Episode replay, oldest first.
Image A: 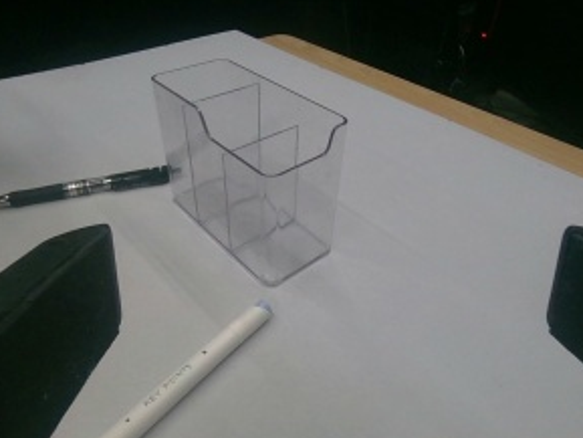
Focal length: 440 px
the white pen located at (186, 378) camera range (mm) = 222
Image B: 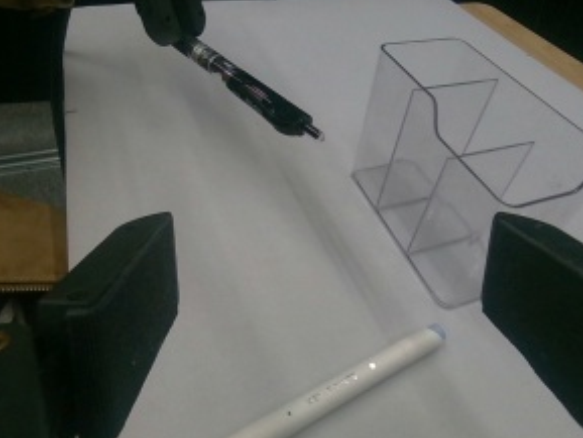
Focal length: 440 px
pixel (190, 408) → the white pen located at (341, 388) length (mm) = 72
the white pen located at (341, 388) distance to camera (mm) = 211
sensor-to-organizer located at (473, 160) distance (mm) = 232
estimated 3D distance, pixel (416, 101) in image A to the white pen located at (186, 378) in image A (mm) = 463
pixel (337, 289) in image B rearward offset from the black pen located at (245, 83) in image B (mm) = 38
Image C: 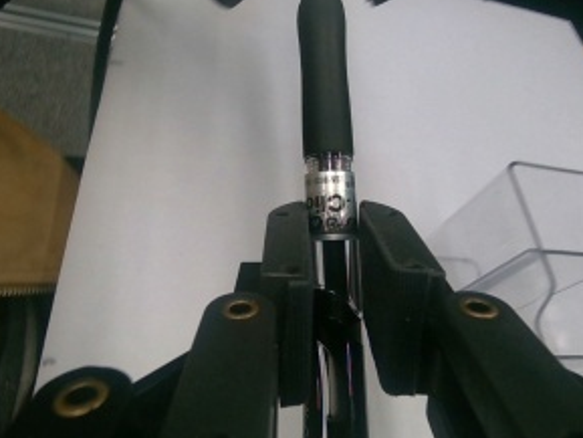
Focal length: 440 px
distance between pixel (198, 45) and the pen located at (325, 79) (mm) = 238
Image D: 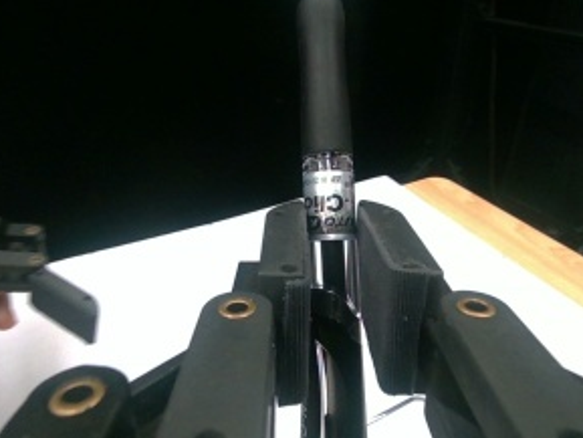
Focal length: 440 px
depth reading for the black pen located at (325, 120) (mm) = 115
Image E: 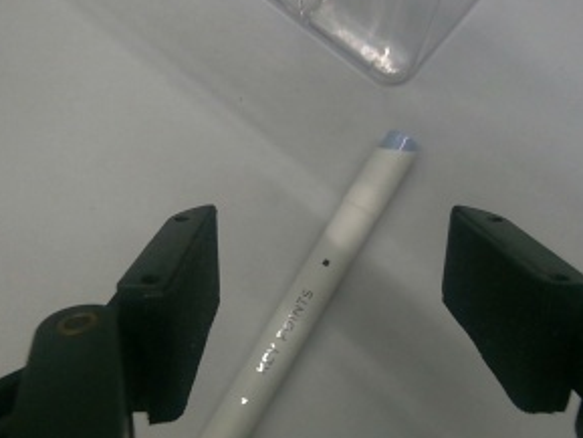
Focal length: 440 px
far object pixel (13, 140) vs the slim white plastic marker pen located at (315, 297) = pixel (13, 140)
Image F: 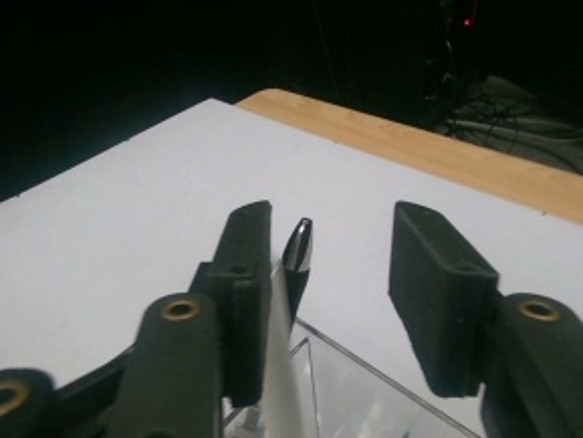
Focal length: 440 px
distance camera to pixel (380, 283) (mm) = 300
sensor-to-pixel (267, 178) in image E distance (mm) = 151
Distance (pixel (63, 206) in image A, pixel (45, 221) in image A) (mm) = 19
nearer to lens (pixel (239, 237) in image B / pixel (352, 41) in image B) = pixel (239, 237) in image B
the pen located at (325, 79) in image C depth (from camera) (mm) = 118
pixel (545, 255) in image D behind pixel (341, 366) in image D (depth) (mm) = 395
